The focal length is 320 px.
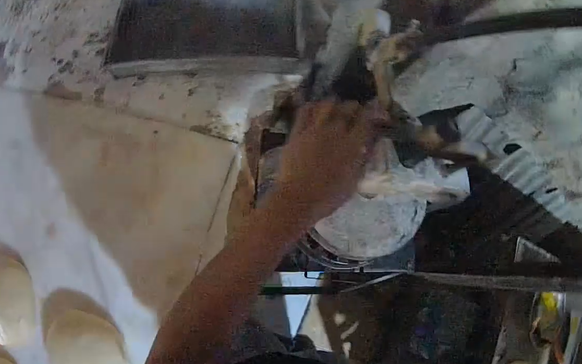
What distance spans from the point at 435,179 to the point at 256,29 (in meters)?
0.483

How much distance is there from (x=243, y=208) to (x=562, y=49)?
111.2 centimetres

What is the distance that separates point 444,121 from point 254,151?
40.55 inches

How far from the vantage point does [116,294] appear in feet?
1.619

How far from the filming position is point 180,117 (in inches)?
24.33

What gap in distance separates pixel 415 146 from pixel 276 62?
0.345 metres

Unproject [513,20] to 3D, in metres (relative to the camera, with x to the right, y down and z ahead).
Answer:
(0.671, -0.549, 0.735)

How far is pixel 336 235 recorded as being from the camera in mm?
609

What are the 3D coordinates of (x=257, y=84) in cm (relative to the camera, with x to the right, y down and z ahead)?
(-6.9, -20.5, 65.0)

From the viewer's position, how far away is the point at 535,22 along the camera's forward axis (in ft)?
2.312

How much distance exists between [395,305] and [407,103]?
34.60 inches

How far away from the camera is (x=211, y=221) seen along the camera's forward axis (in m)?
0.579

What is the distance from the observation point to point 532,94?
925 millimetres

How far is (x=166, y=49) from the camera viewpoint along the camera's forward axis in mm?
635

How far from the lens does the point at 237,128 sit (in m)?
0.626

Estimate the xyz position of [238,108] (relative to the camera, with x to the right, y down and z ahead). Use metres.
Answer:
(-0.105, -0.151, 0.635)

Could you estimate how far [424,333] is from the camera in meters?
1.076

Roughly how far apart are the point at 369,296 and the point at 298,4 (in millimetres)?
1161
